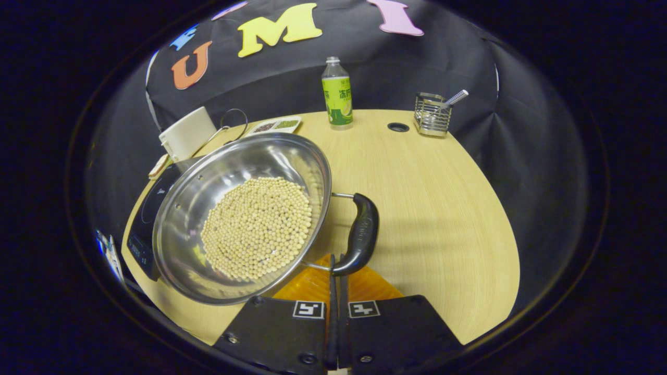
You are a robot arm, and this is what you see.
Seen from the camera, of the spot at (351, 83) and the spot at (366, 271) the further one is the spot at (351, 83).
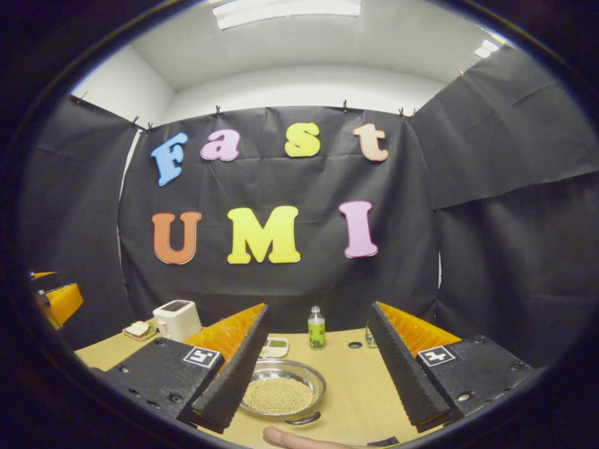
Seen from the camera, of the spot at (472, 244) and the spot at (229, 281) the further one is the spot at (229, 281).
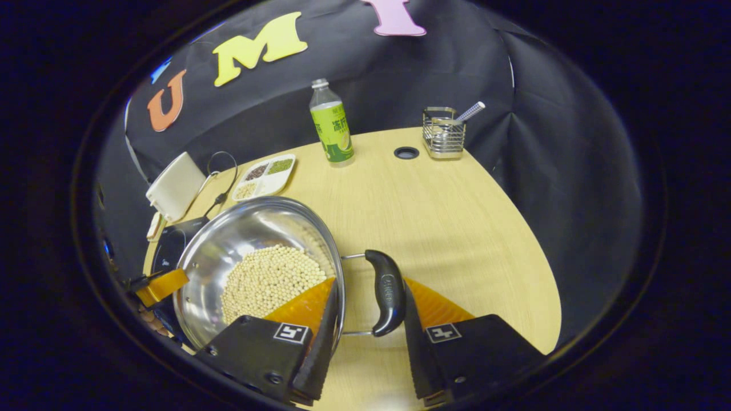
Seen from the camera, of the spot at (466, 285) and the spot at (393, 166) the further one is the spot at (393, 166).
